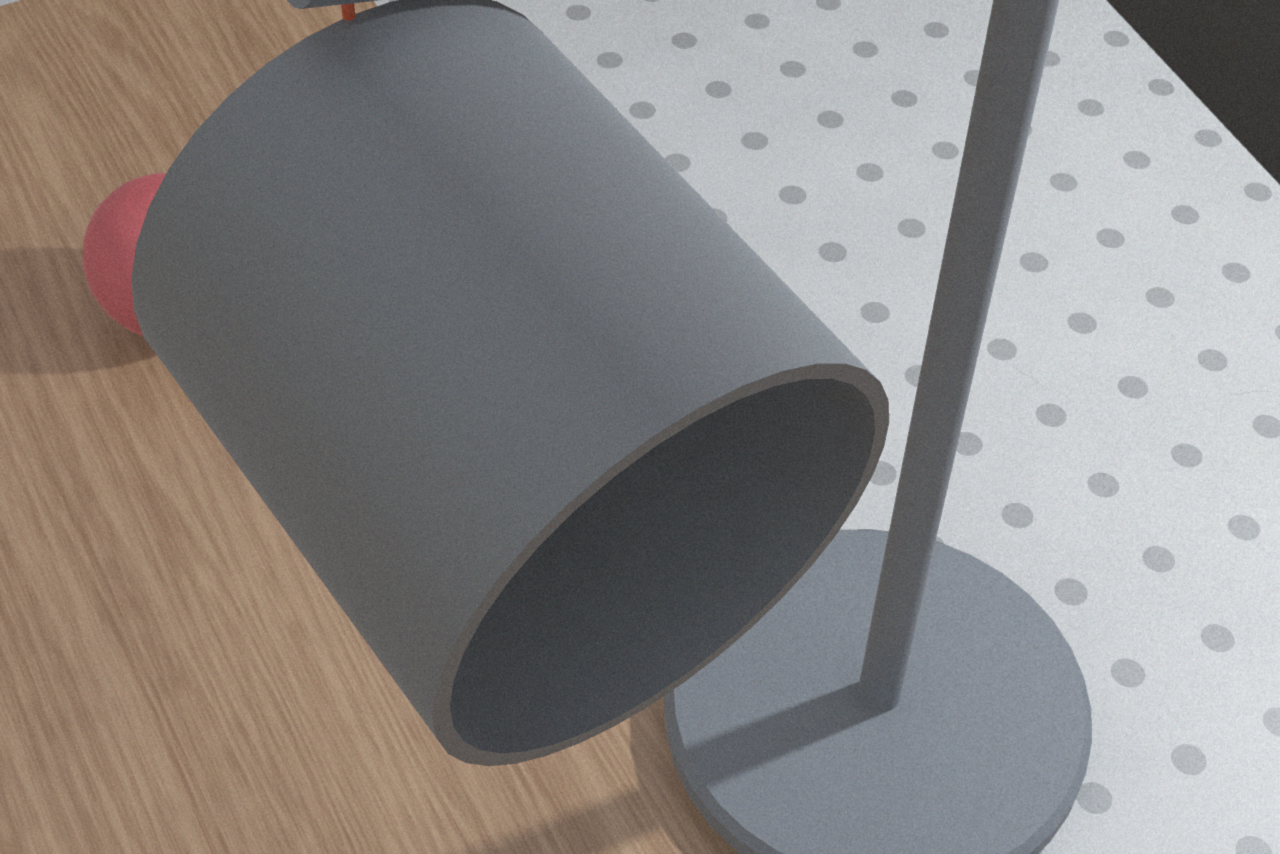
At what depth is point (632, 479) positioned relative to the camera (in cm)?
34.6

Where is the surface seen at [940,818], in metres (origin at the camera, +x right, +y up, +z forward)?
(0.095, -0.123, 0.607)

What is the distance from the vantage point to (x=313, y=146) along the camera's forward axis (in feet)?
0.944

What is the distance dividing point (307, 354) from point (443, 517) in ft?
0.115

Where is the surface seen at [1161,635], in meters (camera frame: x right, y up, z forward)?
(0.182, -0.073, 0.671)

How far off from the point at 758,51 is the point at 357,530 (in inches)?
24.82

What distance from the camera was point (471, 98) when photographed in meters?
0.292

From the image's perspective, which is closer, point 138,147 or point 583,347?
point 583,347

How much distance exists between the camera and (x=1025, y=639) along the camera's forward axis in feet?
2.137

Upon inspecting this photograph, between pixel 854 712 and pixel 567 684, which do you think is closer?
pixel 567 684

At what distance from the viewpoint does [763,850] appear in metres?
0.601

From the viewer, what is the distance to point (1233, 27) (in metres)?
0.993

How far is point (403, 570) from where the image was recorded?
0.271m

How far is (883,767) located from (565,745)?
318 mm

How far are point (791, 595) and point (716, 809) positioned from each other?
0.086 meters

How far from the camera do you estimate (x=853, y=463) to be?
316 mm

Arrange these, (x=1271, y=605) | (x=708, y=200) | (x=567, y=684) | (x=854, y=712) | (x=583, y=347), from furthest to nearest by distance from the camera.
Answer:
(x=708, y=200), (x=1271, y=605), (x=854, y=712), (x=567, y=684), (x=583, y=347)

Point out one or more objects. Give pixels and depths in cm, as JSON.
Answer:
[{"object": "mug", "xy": [497, 370], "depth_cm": 26.6}]
